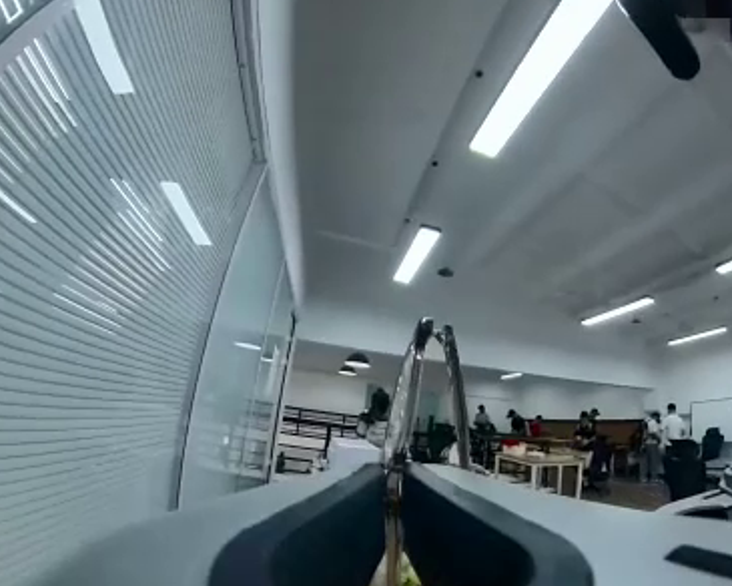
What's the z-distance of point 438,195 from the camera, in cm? It's about 351.0 centimetres away.
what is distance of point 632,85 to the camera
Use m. Around 1.682 metres.
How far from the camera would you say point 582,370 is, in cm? Looks like 483.6 centimetres.
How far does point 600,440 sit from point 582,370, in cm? They're about 136.1 centimetres apart.
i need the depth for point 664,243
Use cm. Around 309.0 centimetres.
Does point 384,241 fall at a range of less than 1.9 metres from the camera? no
